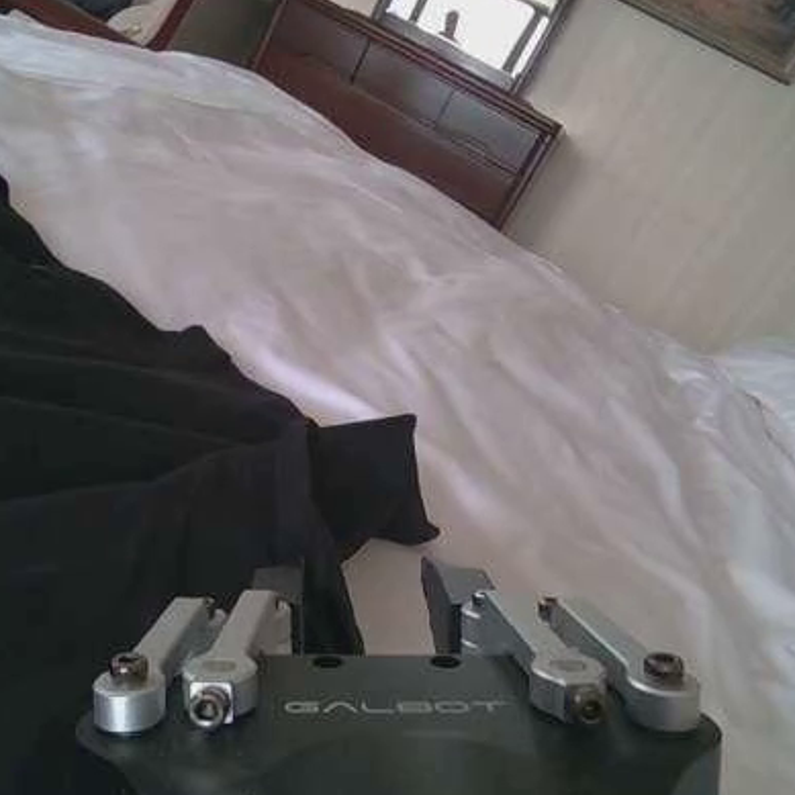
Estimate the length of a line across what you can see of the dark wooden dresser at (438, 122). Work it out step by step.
Physical size ≈ 112.4 cm
Edge pixels: (272, 24), (531, 177)
Apparent size = √((531 - 272)² + (177 - 24)²) = 301 px
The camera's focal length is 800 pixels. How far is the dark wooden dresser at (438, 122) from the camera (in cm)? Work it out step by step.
Depth = focal length · physical size / apparent size = 800 · 112.4 / 301 = 298.7 cm
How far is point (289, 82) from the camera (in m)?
3.025
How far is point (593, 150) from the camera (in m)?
3.212
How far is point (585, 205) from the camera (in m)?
3.273
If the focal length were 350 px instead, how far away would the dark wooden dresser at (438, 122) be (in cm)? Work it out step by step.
Depth = focal length · physical size / apparent size = 350 · 112.4 / 301 = 130.7 cm
